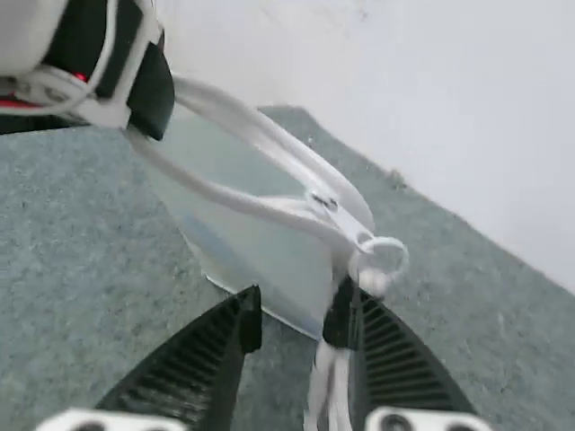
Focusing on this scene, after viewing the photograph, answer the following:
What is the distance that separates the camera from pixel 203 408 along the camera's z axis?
0.264 feet

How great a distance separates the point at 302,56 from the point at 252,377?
536 millimetres

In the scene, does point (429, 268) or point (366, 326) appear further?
point (429, 268)

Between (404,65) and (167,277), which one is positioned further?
(404,65)

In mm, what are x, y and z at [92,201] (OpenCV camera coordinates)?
(-194, -14, 389)

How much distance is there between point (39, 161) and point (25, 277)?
0.165m

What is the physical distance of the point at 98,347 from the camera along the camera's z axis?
0.906 ft

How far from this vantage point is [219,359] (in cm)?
9.5

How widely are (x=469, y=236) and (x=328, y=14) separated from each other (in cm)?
37.9

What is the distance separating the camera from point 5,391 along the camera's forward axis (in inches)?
9.69

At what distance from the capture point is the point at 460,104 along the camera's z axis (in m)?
0.465

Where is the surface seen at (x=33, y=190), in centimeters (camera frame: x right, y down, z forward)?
(-25.1, -2.4, 39.0)

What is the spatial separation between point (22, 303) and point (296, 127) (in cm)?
42.3

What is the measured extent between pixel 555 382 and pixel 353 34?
18.67 inches

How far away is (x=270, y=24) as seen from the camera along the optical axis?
2.316ft

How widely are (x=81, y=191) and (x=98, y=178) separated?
0.026 metres

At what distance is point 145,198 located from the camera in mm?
403

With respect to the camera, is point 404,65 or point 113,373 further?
point 404,65

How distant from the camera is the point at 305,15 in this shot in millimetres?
632

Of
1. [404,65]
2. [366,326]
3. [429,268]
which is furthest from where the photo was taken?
[404,65]

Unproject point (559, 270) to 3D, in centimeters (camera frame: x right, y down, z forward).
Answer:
(27.3, 5.6, 42.0)

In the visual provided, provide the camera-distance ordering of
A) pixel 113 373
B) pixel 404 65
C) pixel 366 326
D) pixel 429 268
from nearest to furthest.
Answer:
pixel 366 326
pixel 113 373
pixel 429 268
pixel 404 65

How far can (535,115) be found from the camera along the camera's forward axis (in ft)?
1.330
